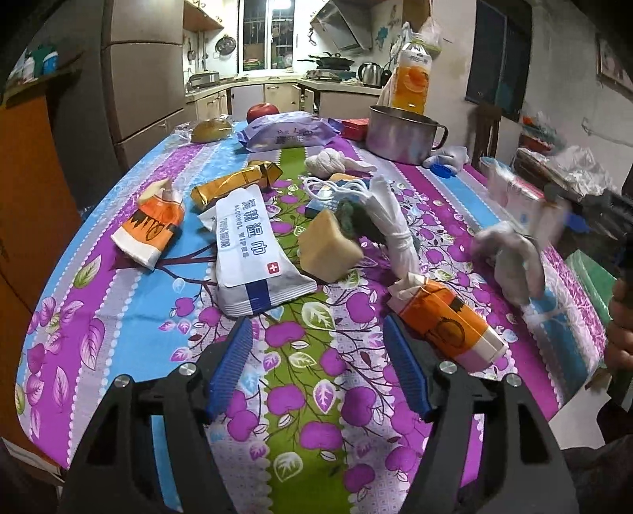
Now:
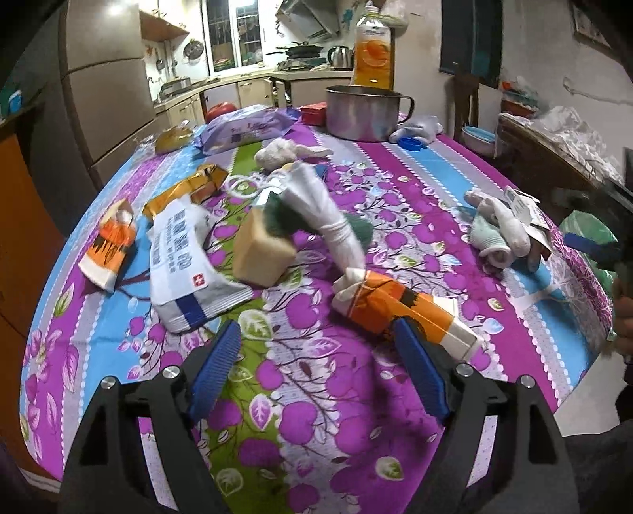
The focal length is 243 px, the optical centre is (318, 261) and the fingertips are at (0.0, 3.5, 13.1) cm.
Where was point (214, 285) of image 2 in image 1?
[286, 274]
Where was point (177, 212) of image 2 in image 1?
[244, 200]
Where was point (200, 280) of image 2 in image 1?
[274, 268]
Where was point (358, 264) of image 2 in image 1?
[416, 271]
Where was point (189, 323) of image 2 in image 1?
[252, 309]
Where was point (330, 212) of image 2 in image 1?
[400, 222]
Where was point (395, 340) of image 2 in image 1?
[437, 339]
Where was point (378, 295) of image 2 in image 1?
[433, 299]
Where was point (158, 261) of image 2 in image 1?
[228, 244]
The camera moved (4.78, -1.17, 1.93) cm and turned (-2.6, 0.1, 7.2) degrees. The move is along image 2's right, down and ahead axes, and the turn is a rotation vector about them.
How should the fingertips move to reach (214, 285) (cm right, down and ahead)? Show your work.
Match in image 1: (286, 274)
Lens distortion: too large to triangulate
Depth by eye: about 15.0 cm
Right of the camera: about -6.9 cm
Down from the camera: about 1.6 cm
Offset = (right, down, depth) - fingertips = (-6.9, 1.6, 15.0) - (0.0, 3.5, 13.1) = (-6.9, -1.9, 1.9) cm
If I closed now, would that point be between the fingertips? no
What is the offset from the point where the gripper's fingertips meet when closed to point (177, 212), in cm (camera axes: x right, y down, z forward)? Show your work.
Match in image 1: (244, 200)
Lens distortion: too large to triangulate
Depth by eye: about 17.4 cm
Right of the camera: about -11.8 cm
Down from the camera: about -4.1 cm
Offset = (right, down, depth) - fingertips = (-11.8, -4.1, 17.4) - (0.0, 3.5, 13.1) = (-11.8, -7.6, 4.3) cm
If I closed now, would that point be between the fingertips? no
